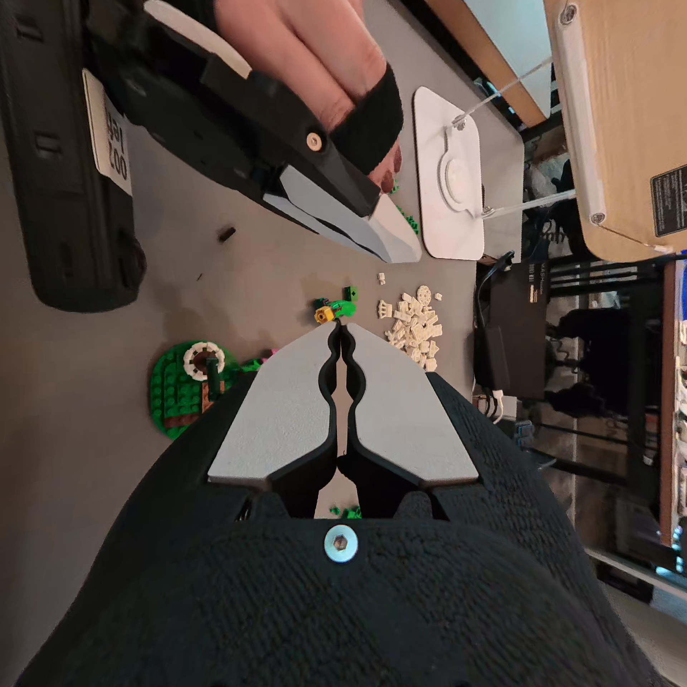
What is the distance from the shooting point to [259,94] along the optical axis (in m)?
0.094

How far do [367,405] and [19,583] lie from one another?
9.90 inches

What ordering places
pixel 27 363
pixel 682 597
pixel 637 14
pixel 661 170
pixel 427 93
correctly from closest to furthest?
pixel 27 363
pixel 637 14
pixel 661 170
pixel 427 93
pixel 682 597

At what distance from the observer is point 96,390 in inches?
7.56

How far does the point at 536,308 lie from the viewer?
530 millimetres

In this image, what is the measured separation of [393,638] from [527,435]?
0.564m

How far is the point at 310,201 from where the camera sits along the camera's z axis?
0.133 meters

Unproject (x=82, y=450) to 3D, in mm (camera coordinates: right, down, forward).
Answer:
(-170, 70, 188)

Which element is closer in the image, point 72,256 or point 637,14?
point 72,256

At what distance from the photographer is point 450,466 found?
0.067m

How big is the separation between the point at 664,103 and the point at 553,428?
105.23 inches

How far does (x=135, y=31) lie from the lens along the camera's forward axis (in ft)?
0.276

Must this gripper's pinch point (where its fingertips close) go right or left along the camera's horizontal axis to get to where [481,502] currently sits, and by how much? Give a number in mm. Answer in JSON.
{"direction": "right", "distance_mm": 29}

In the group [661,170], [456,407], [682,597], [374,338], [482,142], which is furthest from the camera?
[682,597]

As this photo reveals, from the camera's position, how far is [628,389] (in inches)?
50.37

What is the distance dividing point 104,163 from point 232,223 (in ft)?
0.484

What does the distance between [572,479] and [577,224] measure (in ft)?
9.740

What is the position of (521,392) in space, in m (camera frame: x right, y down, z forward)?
(0.331, 0.092, 0.537)

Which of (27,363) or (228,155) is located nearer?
(228,155)

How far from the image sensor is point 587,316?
1813 mm

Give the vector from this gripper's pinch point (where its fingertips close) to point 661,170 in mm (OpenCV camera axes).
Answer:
(331, -172, 156)

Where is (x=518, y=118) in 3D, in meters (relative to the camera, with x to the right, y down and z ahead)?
(0.348, -0.447, 0.573)

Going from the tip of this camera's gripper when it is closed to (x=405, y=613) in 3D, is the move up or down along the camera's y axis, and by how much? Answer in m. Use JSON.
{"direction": "down", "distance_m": 0.048}

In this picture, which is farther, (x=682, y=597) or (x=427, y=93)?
(x=682, y=597)

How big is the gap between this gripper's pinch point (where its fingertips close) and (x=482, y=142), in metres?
0.538

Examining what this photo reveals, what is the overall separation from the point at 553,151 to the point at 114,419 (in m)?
3.114

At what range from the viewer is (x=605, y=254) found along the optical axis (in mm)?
361
